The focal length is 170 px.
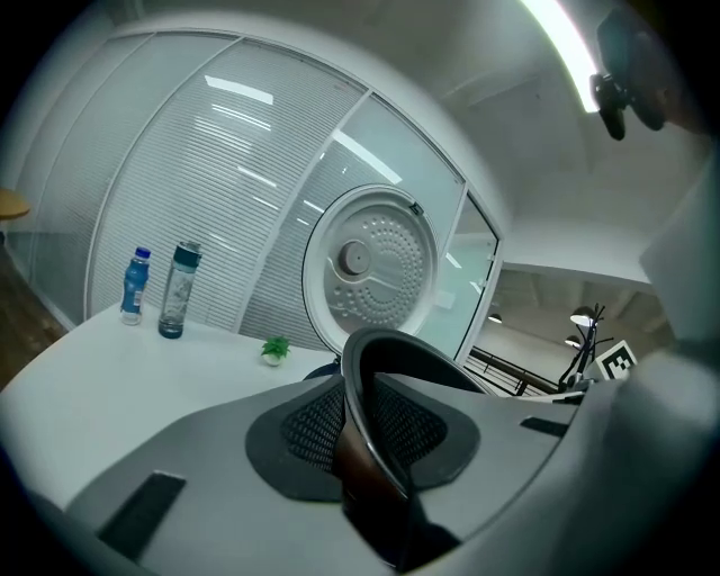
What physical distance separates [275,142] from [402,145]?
0.836m

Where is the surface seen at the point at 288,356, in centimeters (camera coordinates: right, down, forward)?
(-24.8, 23.3, 55.6)

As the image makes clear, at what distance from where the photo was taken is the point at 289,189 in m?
0.754

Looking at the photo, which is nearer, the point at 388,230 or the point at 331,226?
the point at 331,226

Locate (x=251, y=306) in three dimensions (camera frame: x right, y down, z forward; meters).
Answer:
(-0.549, 0.083, 0.785)

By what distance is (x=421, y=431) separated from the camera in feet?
0.206

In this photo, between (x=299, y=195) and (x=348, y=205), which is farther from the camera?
(x=299, y=195)

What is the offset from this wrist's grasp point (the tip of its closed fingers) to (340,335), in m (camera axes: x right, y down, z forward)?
(-0.033, 0.008, 0.114)

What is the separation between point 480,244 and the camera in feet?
5.253

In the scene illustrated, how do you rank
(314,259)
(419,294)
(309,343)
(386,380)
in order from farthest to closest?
(309,343) → (419,294) → (314,259) → (386,380)

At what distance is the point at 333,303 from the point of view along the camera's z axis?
8.51 inches

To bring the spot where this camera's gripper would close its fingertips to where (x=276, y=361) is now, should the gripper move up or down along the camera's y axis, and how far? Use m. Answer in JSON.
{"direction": "down", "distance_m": 0.159}

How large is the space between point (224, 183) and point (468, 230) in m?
1.938

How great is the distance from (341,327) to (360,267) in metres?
0.087

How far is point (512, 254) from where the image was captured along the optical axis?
5.388ft

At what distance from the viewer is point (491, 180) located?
55.30 inches

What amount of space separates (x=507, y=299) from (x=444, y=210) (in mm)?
4741

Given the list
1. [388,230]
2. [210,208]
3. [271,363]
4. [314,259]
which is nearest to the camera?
[314,259]

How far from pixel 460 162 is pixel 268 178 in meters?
1.579

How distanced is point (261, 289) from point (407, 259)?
77.4 cm

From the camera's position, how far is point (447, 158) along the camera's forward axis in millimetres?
1108

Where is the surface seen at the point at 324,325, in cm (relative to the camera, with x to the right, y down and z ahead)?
(-4.2, 4.3, 20.2)

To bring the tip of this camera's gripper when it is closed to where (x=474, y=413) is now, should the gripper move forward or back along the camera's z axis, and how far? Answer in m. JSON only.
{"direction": "back", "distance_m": 0.057}

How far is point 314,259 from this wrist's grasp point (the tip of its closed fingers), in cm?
12.6

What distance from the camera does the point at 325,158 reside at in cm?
79.2

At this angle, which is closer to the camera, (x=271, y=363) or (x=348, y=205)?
(x=348, y=205)

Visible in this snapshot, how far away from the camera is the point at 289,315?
880mm
